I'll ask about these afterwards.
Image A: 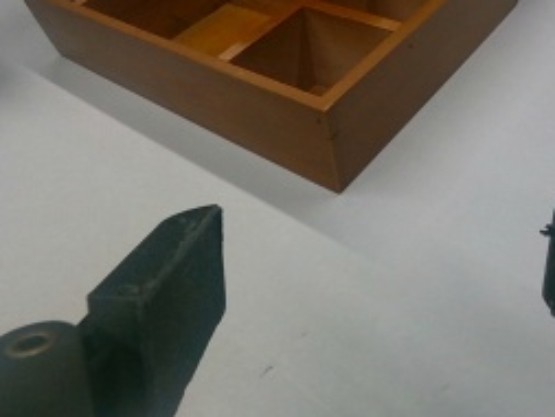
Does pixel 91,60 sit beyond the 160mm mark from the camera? yep
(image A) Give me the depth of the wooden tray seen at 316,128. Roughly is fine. ~198mm
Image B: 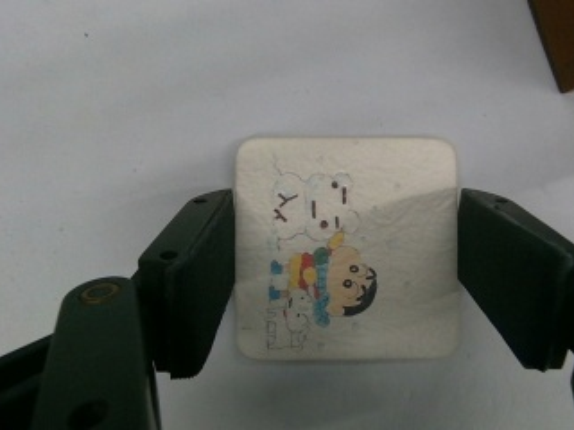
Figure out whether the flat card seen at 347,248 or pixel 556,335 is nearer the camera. pixel 556,335
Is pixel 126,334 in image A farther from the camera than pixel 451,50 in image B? nope
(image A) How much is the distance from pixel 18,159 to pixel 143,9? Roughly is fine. ~121mm
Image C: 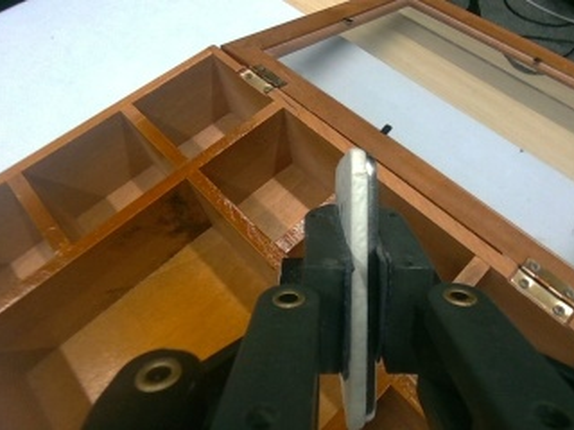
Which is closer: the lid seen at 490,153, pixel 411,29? the lid seen at 490,153
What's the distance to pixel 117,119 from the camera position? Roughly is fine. ~218mm
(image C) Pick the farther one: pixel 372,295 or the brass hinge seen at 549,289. the brass hinge seen at 549,289
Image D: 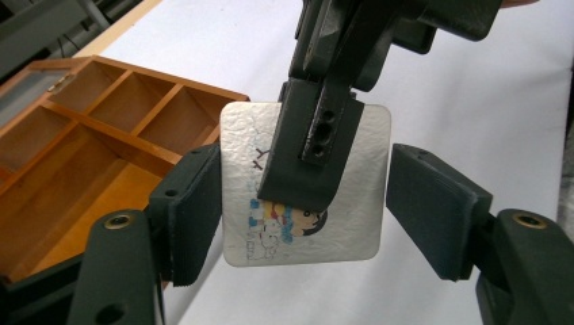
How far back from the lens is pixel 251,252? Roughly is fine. ~95mm
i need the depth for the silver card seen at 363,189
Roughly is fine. ~94mm
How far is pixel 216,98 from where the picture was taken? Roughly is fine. ~226mm
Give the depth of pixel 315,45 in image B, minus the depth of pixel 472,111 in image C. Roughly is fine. -148mm
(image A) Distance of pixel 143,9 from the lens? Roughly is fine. ~323mm
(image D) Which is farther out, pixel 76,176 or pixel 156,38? pixel 156,38
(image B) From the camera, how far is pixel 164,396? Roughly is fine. ~108mm
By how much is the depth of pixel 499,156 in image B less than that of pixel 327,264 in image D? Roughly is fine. 83mm
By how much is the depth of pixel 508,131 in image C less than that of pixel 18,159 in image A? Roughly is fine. 52mm
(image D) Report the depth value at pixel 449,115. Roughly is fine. ~232mm
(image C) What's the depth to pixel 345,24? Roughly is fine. ~277mm
